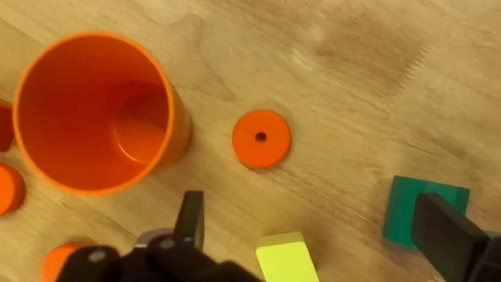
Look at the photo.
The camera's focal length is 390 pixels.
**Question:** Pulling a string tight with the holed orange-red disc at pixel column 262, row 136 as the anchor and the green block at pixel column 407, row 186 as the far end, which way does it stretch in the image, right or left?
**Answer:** right

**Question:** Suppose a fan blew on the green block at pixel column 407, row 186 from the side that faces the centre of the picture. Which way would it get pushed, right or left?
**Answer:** right

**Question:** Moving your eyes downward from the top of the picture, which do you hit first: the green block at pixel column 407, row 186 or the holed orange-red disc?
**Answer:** the holed orange-red disc

